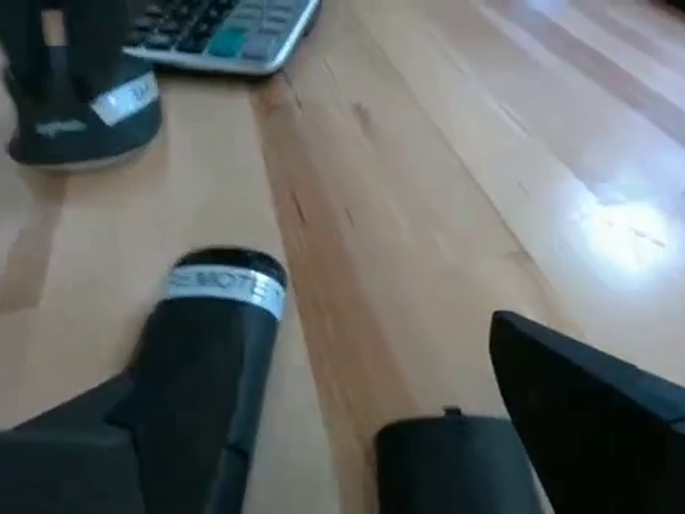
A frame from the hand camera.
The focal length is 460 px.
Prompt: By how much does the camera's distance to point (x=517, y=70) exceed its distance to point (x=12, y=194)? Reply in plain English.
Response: Something like 8.1 cm.

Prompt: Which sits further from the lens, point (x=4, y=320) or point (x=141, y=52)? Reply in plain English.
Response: Point (x=141, y=52), I'd say.

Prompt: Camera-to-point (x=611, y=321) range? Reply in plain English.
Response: 16.3 cm from the camera.

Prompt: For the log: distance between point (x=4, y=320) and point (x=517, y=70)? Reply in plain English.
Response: About 29.9 cm.

